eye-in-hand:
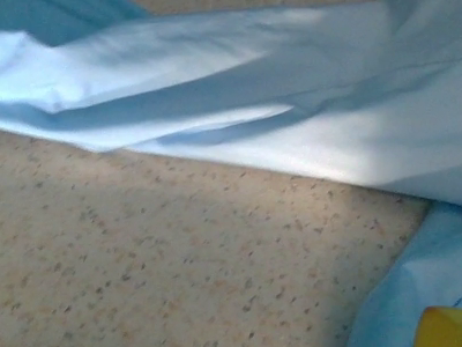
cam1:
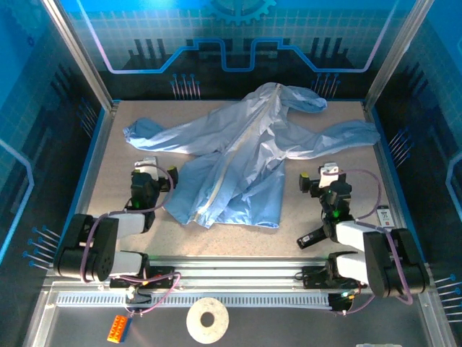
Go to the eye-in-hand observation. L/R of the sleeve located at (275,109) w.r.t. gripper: Right
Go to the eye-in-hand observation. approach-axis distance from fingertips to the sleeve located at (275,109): 148 millimeters
